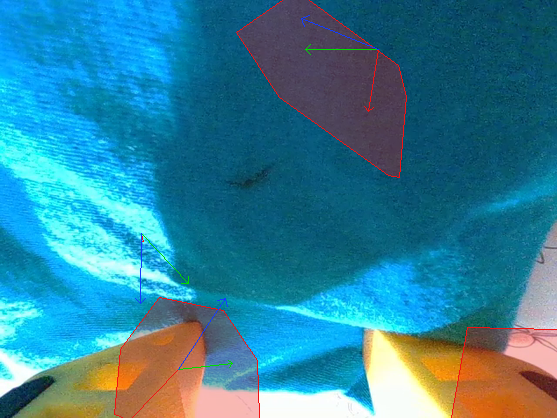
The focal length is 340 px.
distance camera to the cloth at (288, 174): 6.6 cm.
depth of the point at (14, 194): 7.4 cm.
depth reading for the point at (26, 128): 6.2 cm.
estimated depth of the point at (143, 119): 6.1 cm.
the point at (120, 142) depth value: 6.3 cm.
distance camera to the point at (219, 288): 8.1 cm.
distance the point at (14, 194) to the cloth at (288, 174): 6.1 cm.
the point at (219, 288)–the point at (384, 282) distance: 3.8 cm.
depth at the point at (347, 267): 7.2 cm.
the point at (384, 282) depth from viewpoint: 7.2 cm.
